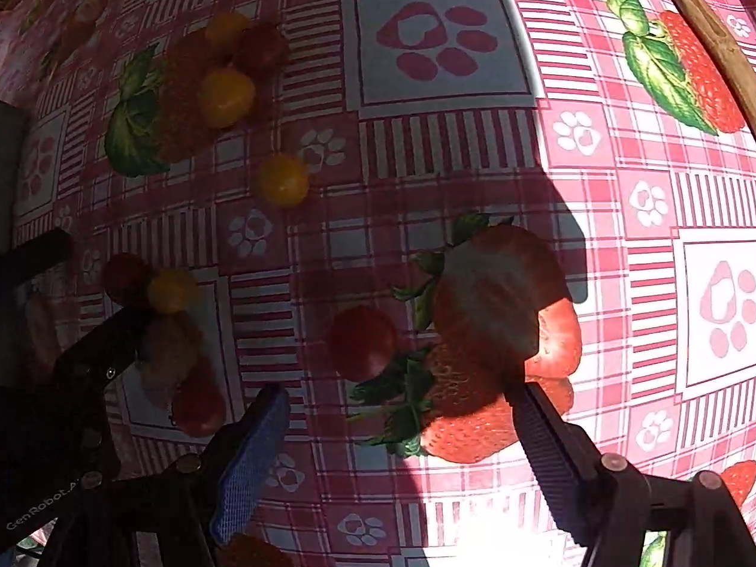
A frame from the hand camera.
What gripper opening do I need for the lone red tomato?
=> 2 cm
